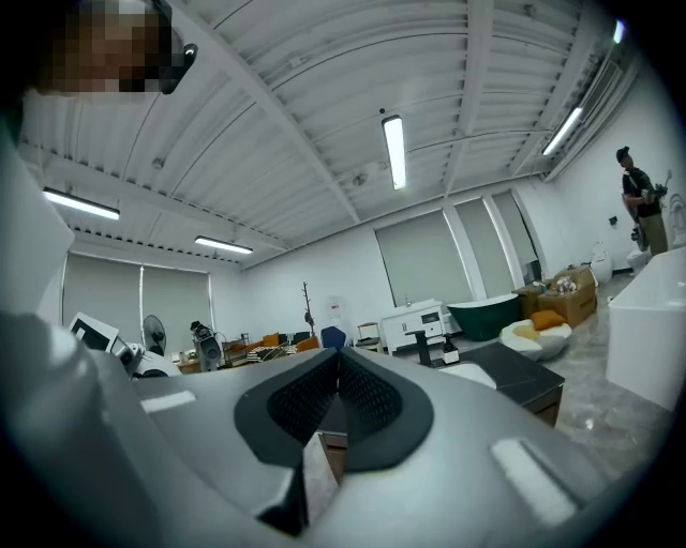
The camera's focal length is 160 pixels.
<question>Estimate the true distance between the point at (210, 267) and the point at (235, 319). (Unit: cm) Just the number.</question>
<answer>162</answer>
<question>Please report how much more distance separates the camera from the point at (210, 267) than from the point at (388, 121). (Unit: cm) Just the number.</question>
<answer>265</answer>
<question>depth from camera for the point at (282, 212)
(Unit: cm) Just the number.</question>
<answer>271</answer>
